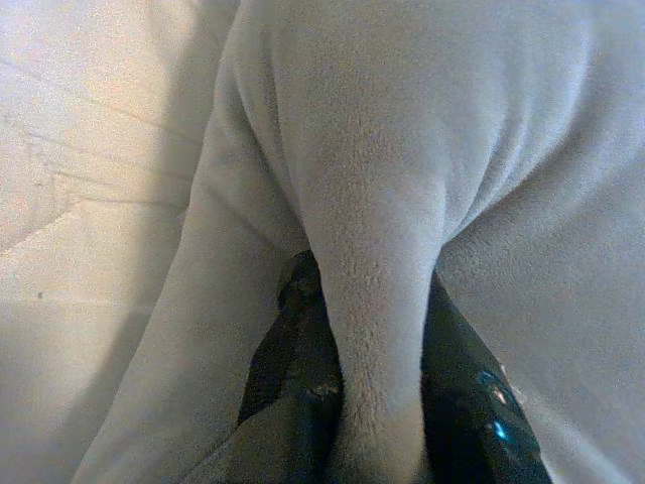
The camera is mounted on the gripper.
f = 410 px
The estimated depth of pixel (504, 220) from the camera is 94 mm.
For pixel (627, 115) versus pixel (342, 20), closer to the camera is pixel (342, 20).
Going straight from pixel (522, 307) to pixel (571, 158) covers 37 mm.
Measured from the camera, pixel (311, 154) is 70 mm away.
As the crow flies, pixel (592, 44) to pixel (342, 20) is 62 mm.
